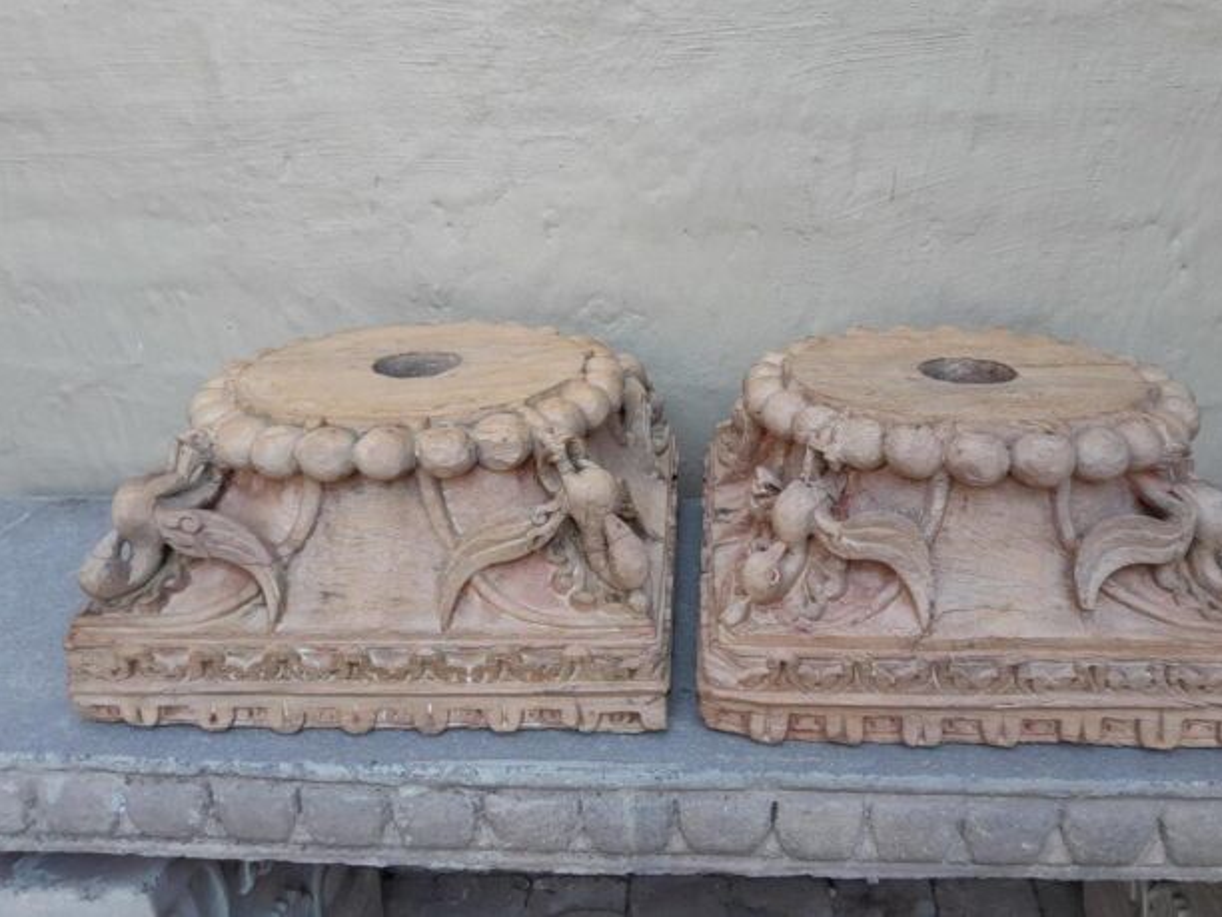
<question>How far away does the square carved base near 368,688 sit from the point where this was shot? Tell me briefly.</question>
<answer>Depth: 90.5 cm.</answer>
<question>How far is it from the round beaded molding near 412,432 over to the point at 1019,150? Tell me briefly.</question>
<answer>My estimate is 59.2 cm.</answer>
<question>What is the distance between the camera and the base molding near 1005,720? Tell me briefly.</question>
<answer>Looks like 88.8 cm.</answer>
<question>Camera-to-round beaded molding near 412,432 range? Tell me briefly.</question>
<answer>About 90.3 cm from the camera.</answer>
